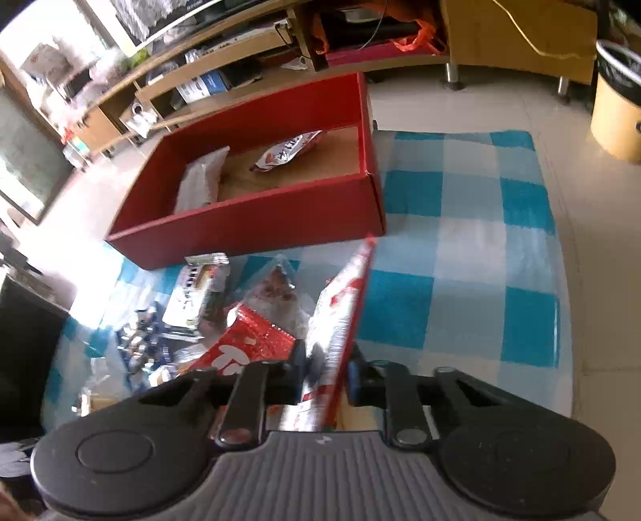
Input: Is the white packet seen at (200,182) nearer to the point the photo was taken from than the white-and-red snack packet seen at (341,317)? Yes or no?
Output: No
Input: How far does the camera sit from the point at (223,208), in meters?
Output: 0.215
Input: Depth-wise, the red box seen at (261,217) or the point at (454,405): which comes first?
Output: point at (454,405)
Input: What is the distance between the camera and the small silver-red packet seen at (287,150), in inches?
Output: 12.2
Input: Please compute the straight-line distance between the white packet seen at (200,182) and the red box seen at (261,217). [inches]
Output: 5.5
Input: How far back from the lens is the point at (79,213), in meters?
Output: 1.265
